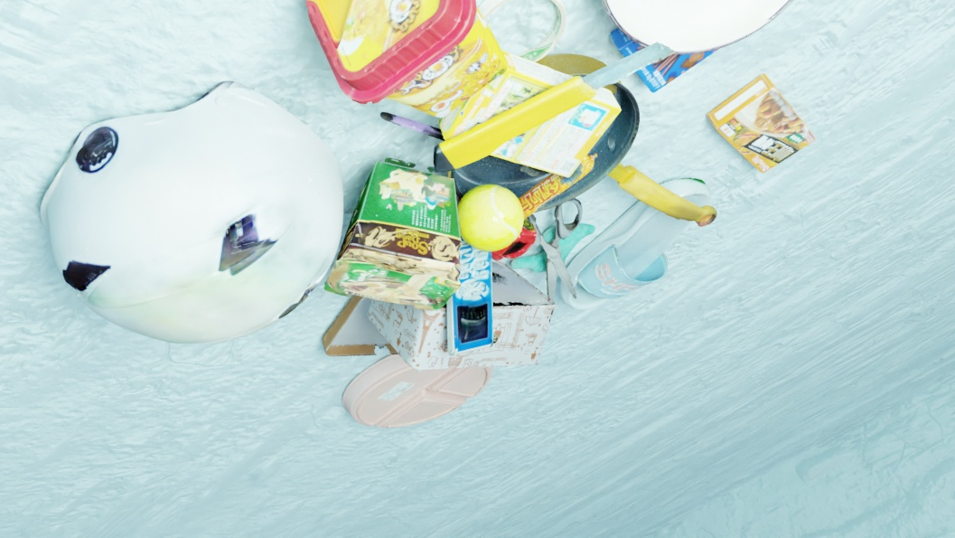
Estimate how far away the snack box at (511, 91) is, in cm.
72.8
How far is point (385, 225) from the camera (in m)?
0.739
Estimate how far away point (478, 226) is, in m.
0.925
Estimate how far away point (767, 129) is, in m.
0.939
